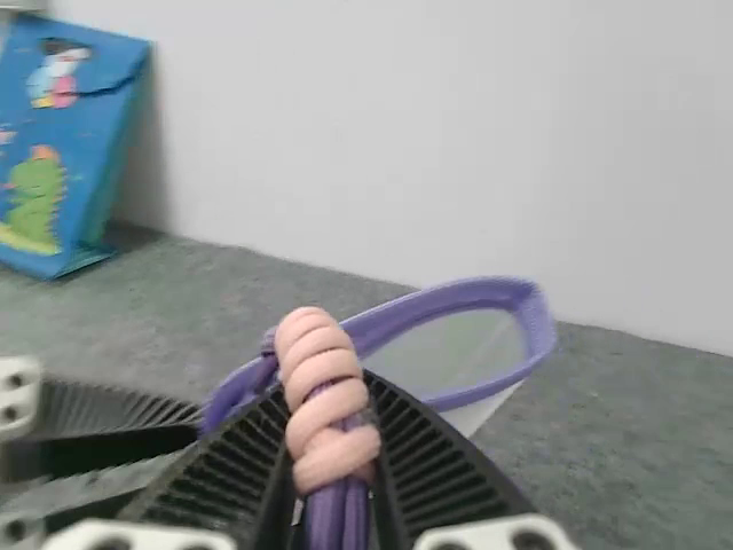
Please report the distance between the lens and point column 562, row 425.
40.9 cm
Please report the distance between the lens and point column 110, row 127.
54.9 cm
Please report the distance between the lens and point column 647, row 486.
36.3 cm
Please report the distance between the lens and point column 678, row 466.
38.1 cm
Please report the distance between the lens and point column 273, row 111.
55.0 cm
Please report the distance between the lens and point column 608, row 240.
49.5 cm
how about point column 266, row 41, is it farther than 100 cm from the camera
no
